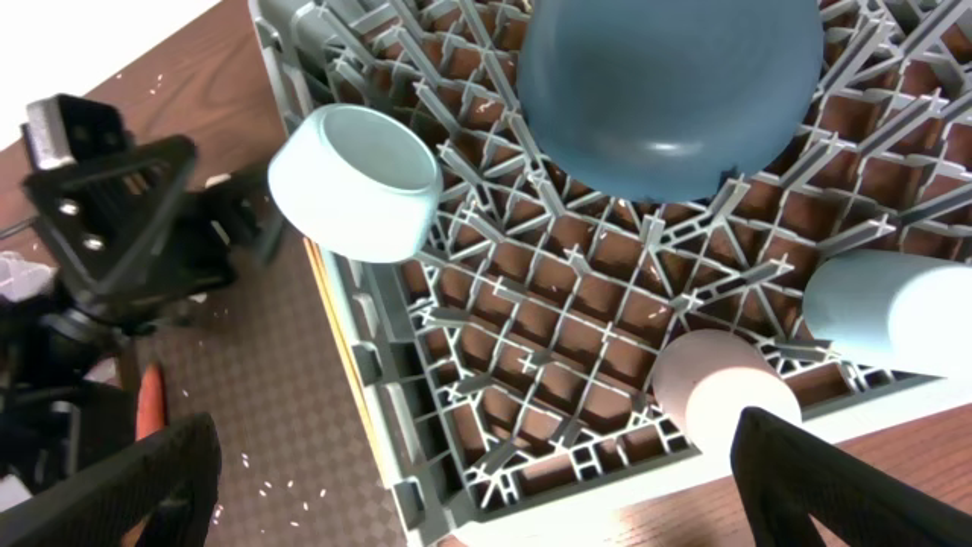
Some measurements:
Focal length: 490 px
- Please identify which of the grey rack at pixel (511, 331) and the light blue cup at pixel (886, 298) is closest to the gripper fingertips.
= light blue cup
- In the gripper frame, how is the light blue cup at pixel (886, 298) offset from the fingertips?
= right 0.207 m, down 0.046 m, forward 0.151 m
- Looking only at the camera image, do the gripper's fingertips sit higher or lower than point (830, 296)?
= lower
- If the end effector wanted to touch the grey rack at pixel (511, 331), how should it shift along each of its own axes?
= right 0.022 m, down 0.141 m, forward 0.274 m
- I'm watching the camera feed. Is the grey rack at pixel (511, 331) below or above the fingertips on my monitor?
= above
